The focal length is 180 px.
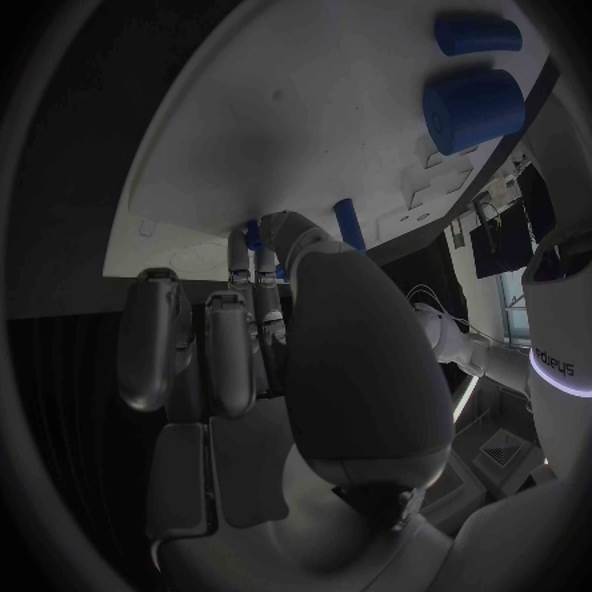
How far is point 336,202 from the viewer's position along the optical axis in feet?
0.459

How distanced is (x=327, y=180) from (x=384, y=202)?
97 mm

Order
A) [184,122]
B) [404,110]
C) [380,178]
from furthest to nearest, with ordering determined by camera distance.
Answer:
[380,178] → [404,110] → [184,122]

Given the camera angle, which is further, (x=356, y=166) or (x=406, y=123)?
(x=356, y=166)

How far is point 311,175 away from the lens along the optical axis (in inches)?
3.96

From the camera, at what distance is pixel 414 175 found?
122 millimetres

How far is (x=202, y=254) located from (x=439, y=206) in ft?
1.062

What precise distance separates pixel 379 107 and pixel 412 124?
34 millimetres

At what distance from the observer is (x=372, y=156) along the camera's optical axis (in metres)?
0.102

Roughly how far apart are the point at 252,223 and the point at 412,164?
0.142m

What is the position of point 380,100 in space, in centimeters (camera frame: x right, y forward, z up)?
(4.2, 6.3, 7.9)

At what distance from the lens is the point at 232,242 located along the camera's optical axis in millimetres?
136

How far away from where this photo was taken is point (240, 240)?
0.451ft

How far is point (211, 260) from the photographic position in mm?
181

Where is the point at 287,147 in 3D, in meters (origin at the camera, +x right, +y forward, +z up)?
(-0.005, 0.078, 0.060)

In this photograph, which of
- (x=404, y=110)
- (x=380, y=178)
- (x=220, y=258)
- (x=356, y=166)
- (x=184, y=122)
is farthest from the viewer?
(x=220, y=258)

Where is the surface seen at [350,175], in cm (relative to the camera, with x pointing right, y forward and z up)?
(3.8, 11.3, 6.9)

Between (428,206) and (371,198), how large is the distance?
121 millimetres

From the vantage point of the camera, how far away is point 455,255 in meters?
2.157

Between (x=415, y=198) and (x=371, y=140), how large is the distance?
82mm

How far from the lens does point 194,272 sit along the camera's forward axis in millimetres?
191

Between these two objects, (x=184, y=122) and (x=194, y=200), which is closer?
(x=184, y=122)

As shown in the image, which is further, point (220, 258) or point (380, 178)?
point (220, 258)
